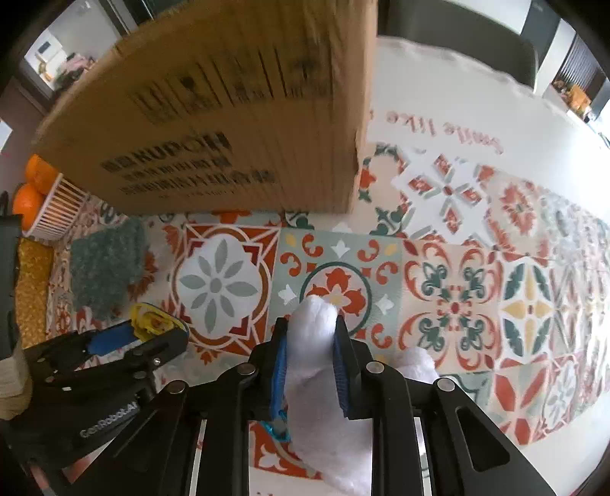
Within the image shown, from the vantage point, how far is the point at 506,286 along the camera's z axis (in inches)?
5.75

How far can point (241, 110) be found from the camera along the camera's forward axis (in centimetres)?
7.6

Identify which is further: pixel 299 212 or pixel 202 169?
pixel 299 212

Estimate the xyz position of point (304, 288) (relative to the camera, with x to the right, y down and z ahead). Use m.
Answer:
(-0.003, 0.018, 0.165)

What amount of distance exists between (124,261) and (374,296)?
20.6cm

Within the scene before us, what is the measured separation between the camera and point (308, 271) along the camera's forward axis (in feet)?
0.550

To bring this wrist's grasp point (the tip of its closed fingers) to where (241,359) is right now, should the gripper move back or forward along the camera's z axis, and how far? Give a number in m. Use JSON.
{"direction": "forward", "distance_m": 0.028}

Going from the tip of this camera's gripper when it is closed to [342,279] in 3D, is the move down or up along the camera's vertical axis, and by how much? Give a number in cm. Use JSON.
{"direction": "up", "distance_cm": 2.5}

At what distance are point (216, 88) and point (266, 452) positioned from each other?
224 millimetres

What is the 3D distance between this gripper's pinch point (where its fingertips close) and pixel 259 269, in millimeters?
65

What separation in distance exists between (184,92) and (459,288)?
204 mm

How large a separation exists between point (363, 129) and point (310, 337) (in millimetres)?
99

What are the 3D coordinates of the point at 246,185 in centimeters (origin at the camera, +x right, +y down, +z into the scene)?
(-3.8, -4.8, 13.7)

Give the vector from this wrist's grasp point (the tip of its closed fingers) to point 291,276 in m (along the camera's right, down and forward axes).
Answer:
(-0.013, -0.027, 0.039)

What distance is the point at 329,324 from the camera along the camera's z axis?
0.112 metres

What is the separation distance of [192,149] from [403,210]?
0.502 feet

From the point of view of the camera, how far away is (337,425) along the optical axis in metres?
0.097

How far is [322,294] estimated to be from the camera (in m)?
0.162

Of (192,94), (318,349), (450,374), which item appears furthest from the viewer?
(450,374)

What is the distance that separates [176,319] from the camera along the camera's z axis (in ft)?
0.525

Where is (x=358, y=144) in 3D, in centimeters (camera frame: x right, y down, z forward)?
(2.2, -5.3, 9.5)

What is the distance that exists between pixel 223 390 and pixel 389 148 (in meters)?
0.215

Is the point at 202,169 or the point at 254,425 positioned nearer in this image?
the point at 202,169

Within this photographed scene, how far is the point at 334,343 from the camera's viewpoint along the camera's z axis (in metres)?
0.108

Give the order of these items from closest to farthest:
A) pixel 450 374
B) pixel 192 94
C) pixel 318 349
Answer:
pixel 192 94
pixel 318 349
pixel 450 374

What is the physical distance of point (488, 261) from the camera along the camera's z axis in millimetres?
153

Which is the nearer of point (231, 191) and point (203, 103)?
point (203, 103)
